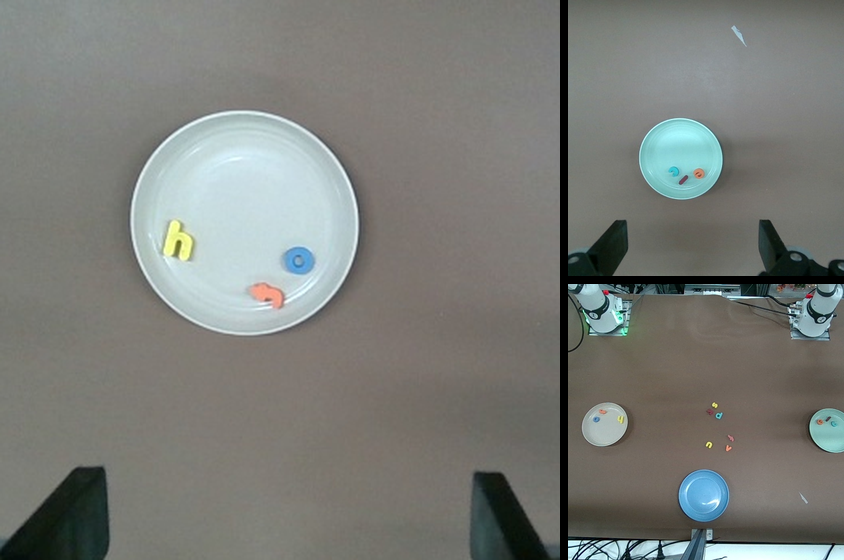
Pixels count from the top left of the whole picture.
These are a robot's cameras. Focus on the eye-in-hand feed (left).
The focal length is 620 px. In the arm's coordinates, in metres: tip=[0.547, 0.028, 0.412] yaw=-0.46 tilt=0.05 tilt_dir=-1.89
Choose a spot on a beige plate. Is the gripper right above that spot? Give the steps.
Beige plate: at (241, 169)
Where the gripper would land: (316, 250)
Error right in the image ≈ -0.065 m
Error up in the image ≈ 0.075 m
Image right, in the arm's axes = (cos(yaw), sin(yaw)) = (cos(-0.46), sin(-0.46)) = (0.896, -0.444)
Image up, in the arm's axes = (-sin(yaw), cos(yaw)) = (0.444, 0.896)
Move = error right * image right + error up * image up = -0.065 * (0.896, -0.444) + 0.075 * (0.444, 0.896) = (-0.025, 0.096) m
Target = tip + move = (0.547, 0.028) + (-0.025, 0.096) = (0.522, 0.124) m
Distance to move = sqrt((-0.025)^2 + 0.096^2) = 0.099 m
Lined up (within 0.02 m)? 0.099 >= 0.02, so no
